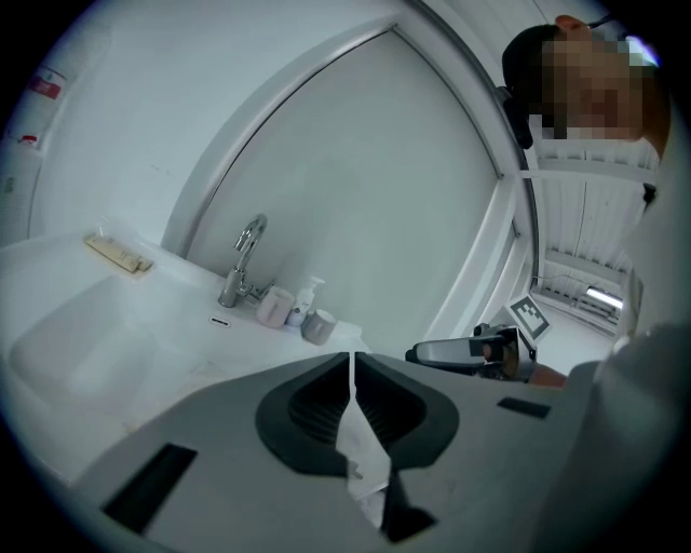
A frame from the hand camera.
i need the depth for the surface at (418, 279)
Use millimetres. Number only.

982

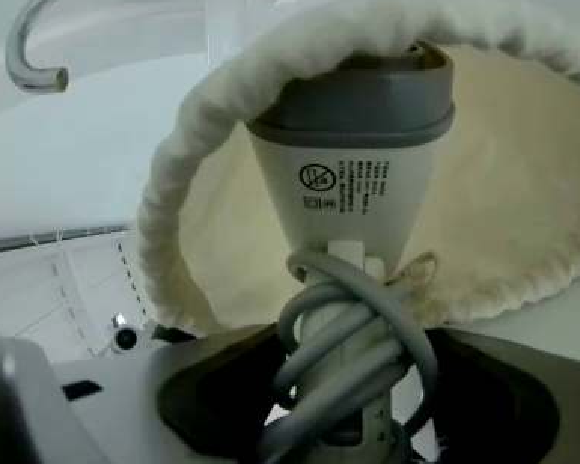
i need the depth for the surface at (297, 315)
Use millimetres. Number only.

77

